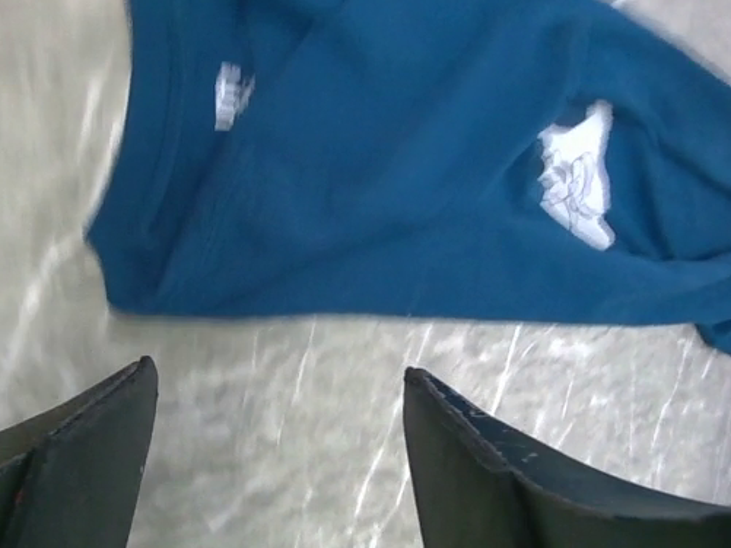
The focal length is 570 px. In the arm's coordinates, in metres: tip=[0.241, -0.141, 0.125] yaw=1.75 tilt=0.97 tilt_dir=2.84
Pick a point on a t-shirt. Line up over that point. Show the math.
T-shirt: at (431, 137)
Where the gripper would land: (133, 334)
Offset right in the picture ≈ 0.156 m
Offset up in the picture ≈ 0.103 m
Picture right, in the arm's axes = (cos(yaw), sin(yaw)) = (cos(1.75), sin(1.75)) = (-0.178, 0.984)
Picture up, in the arm's axes = (-sin(yaw), cos(yaw)) = (-0.984, -0.178)
Move = offset right · picture right + offset up · picture up = 0.156 · (-0.178, 0.984) + 0.103 · (-0.984, -0.178) = (-0.129, 0.135) m
New position = tip + move = (0.241, -0.141) + (-0.129, 0.135) = (0.112, -0.006) m
Length of the move = √((-0.129)² + 0.135²) = 0.187 m
Lined up to begin with (within 0.02 m)? 0.187 ≥ 0.02, so no
